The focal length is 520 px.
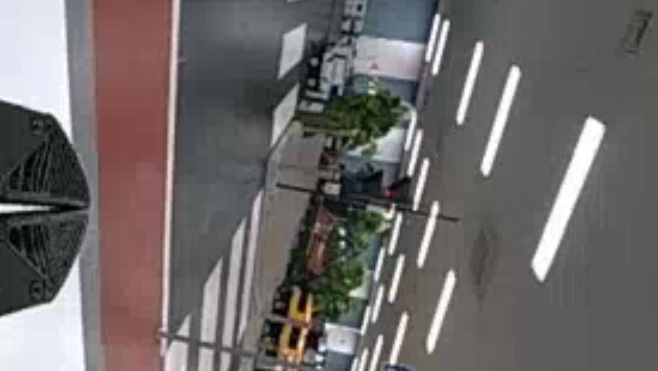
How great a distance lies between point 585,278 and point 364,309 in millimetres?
9102

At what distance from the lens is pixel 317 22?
9.146 m

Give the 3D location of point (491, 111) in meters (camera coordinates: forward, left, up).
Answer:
(6.909, -2.019, 0.928)

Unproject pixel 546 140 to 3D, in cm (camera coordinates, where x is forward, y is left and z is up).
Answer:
(479.7, -186.6, 38.8)

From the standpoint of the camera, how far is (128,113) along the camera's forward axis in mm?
2543

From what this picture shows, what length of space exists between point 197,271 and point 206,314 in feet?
2.442

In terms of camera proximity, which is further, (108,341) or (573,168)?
(573,168)

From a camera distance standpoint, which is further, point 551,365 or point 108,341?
point 551,365

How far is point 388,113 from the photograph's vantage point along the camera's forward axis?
966.9 cm

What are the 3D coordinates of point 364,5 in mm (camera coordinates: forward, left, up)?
(13210, -830, 4424)

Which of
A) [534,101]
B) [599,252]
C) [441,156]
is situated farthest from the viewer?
[441,156]

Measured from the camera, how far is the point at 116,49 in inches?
89.86

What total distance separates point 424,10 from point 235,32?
997.2 cm

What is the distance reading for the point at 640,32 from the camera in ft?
11.671

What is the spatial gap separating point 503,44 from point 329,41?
16.148ft

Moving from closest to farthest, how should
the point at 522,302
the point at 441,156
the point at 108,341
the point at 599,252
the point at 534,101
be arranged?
the point at 108,341
the point at 599,252
the point at 522,302
the point at 534,101
the point at 441,156

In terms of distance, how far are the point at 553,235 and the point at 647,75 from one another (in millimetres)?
1314

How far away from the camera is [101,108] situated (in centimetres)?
224.8

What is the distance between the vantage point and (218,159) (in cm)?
439.1

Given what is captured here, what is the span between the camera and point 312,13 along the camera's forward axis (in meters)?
8.442

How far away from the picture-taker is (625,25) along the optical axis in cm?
381.2

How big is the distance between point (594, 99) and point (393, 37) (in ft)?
32.336
